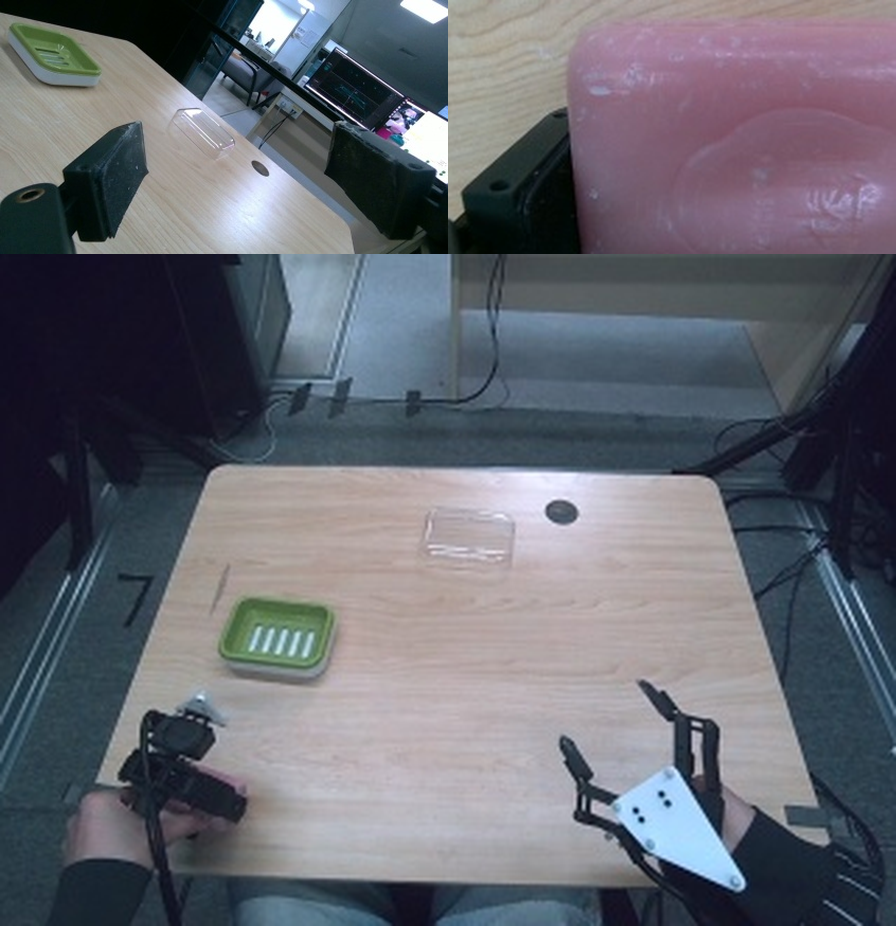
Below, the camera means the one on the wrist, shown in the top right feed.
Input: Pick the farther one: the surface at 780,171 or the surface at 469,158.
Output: the surface at 469,158
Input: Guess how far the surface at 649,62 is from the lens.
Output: 2.5 inches
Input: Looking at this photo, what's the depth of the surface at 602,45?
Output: 2.6 inches
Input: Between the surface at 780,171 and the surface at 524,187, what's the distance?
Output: 1.5 inches
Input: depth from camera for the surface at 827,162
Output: 2.5 inches
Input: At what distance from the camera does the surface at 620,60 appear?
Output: 2.5 inches
